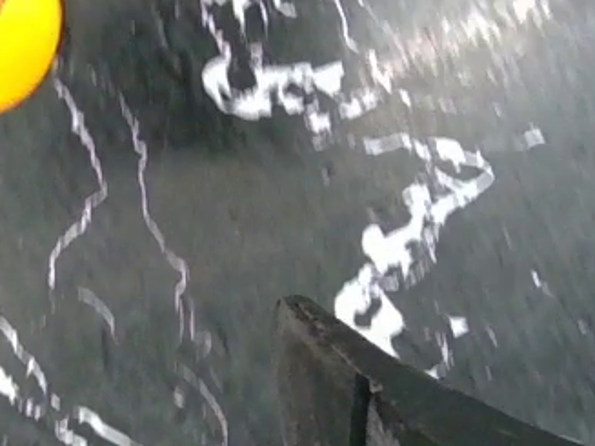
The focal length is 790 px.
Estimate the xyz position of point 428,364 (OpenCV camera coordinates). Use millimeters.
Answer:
(33, 38, 220)

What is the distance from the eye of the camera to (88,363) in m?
0.215

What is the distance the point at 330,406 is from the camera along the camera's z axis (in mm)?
109

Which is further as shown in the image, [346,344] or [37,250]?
[37,250]

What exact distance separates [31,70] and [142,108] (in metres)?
0.027

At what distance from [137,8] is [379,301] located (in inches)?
3.76

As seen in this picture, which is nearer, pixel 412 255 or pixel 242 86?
pixel 242 86

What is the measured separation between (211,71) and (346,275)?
6.3cm

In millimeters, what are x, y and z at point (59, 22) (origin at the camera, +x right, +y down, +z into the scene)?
(-53, -45, 169)

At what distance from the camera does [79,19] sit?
0.565 feet

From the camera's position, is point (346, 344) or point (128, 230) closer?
point (346, 344)

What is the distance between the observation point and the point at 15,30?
0.169 metres

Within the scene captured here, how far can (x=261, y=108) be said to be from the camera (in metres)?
0.185

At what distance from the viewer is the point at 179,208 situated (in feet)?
0.639

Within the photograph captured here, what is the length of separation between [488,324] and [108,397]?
10.4cm

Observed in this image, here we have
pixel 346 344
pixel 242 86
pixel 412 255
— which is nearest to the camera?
pixel 346 344

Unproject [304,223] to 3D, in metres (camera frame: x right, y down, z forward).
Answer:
(0.001, 0.000, 0.199)

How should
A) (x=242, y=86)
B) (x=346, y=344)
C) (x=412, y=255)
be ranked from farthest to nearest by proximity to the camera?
(x=412, y=255)
(x=242, y=86)
(x=346, y=344)

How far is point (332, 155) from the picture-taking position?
191 millimetres

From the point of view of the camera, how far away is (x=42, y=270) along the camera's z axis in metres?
0.201

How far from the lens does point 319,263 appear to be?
0.204 m

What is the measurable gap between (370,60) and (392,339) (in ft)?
0.246

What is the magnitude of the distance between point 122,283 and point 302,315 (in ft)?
0.282
